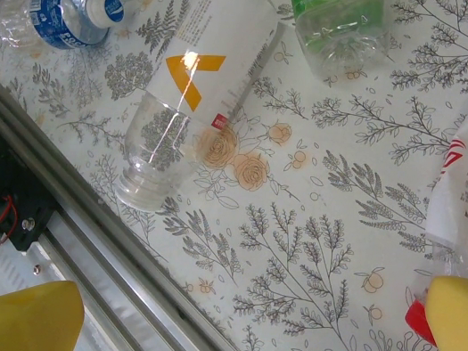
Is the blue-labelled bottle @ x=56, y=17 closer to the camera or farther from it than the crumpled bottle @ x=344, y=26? Farther
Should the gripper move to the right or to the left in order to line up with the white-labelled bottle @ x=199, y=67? Left
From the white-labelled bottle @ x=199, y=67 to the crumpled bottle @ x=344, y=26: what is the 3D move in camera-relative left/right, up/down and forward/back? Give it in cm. Right by 9.2 centimetres, up by 1.6 centimetres and back by 3.2 centimetres
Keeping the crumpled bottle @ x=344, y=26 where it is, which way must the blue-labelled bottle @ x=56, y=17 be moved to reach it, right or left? Right
